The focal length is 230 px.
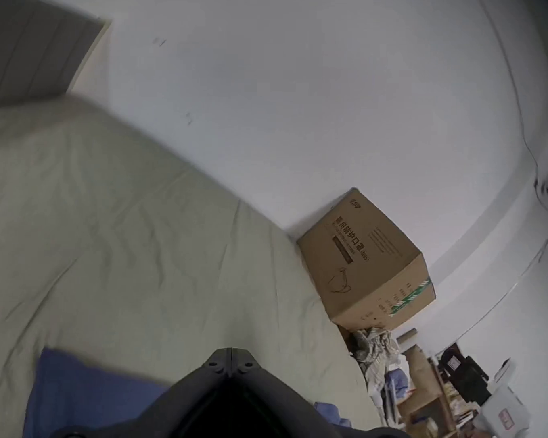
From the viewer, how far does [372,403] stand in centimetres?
68.6

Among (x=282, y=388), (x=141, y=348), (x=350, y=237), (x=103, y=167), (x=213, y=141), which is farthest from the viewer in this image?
(x=350, y=237)

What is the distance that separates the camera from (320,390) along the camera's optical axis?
19.49 inches

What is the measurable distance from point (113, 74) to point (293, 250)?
1.240 m

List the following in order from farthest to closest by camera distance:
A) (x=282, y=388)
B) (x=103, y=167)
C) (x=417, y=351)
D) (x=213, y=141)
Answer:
(x=417, y=351), (x=213, y=141), (x=103, y=167), (x=282, y=388)

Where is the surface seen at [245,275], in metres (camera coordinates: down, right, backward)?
(0.157, -0.079, -0.624)

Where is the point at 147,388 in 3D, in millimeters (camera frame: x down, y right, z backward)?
(217, -155, -205)

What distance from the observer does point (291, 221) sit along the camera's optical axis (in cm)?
132.5

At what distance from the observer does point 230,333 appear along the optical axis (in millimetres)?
410

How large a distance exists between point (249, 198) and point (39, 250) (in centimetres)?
101.8

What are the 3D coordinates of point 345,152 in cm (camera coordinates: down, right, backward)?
(-35.8, 38.5, -117.6)

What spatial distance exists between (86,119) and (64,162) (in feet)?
1.149

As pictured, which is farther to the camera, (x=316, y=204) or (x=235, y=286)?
(x=316, y=204)

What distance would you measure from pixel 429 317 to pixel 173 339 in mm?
2980

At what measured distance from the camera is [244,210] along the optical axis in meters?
1.061

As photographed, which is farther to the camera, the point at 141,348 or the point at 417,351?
the point at 417,351

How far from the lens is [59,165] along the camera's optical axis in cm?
34.0

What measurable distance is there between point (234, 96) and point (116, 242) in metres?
0.830

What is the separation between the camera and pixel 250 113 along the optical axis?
3.202ft

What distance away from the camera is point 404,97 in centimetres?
106.5

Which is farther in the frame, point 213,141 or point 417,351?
point 417,351

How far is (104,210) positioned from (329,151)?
1.054 m

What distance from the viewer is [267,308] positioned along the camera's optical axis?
587mm
